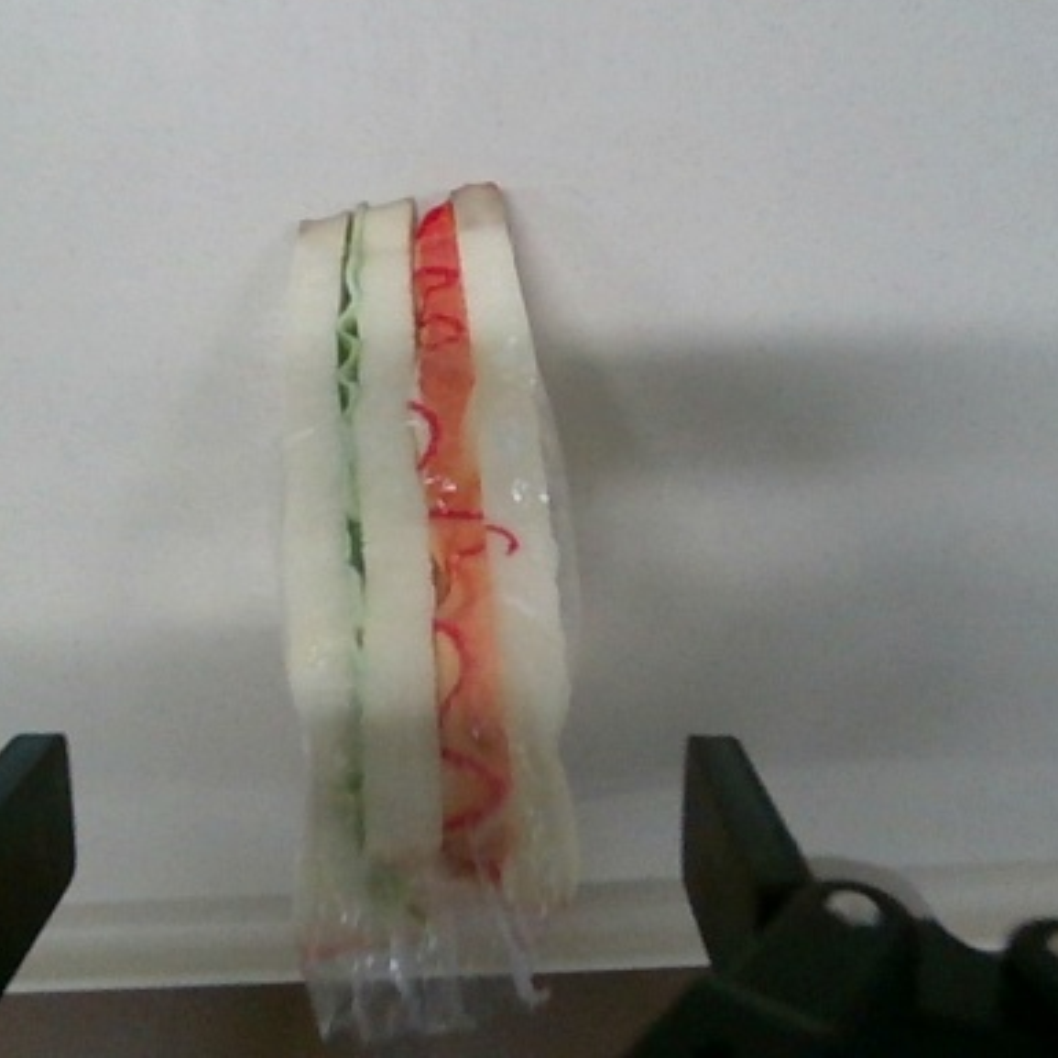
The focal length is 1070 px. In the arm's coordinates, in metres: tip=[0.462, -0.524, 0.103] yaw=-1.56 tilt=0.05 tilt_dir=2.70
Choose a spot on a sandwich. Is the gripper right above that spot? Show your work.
Sandwich: pixel (419, 594)
Spot straight below the gripper: (392, 723)
Offset right in the picture ≈ 0.004 m
Offset up in the picture ≈ 0.016 m
Picture right, in the arm's axes = (cos(yaw), sin(yaw)) = (cos(-1.56), sin(-1.56)) = (0.011, -1.000)
Picture up, in the arm's axes = (-sin(yaw), cos(yaw)) = (1.000, 0.011)
Move = offset right × picture right + offset up × picture up = 0.004 × (0.011, -1.000) + 0.016 × (1.000, 0.011) = (0.016, -0.004) m
New position = tip + move = (0.462, -0.524) + (0.016, -0.004) = (0.478, -0.528) m
Distance to move = √(0.016² + (-0.004)²) = 0.016 m
Lined up (within 0.02 m)? 0.016 < 0.02, so yes
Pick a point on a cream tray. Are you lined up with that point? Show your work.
Cream tray: pixel (899, 289)
Spot straight below the gripper: (392, 723)
Offset right in the picture ≈ 0.112 m
Offset up in the picture ≈ 0.061 m
Picture right, in the arm's axes = (cos(yaw), sin(yaw)) = (cos(-1.56), sin(-1.56)) = (0.011, -1.000)
Picture up, in the arm's axes = (-sin(yaw), cos(yaw)) = (1.000, 0.011)
Move = offset right × picture right + offset up × picture up = 0.112 × (0.011, -1.000) + 0.061 × (1.000, 0.011) = (0.062, -0.111) m
New position = tip + move = (0.462, -0.524) + (0.062, -0.111) = (0.524, -0.635) m
Distance to move = √(0.062² + (-0.111)²) = 0.127 m
Lined up (within 0.02 m)? 0.127 ≥ 0.02, so no
